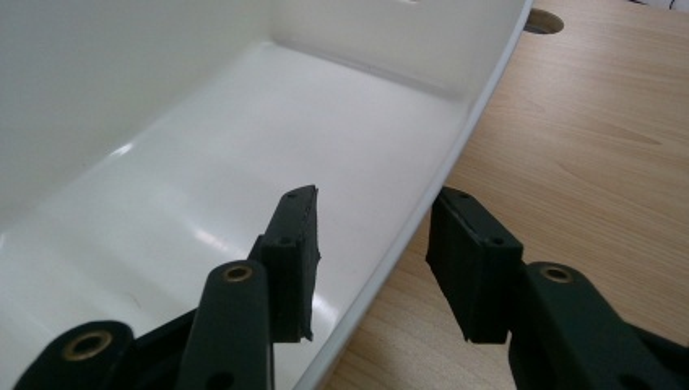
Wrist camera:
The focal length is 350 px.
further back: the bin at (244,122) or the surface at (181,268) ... The bin at (244,122)
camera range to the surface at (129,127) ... 21.7 cm
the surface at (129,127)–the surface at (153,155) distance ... 2.5 cm
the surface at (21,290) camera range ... 16.6 cm
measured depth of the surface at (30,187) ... 18.4 cm
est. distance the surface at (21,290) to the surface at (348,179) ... 16.9 cm
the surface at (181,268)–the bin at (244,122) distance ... 10.5 cm
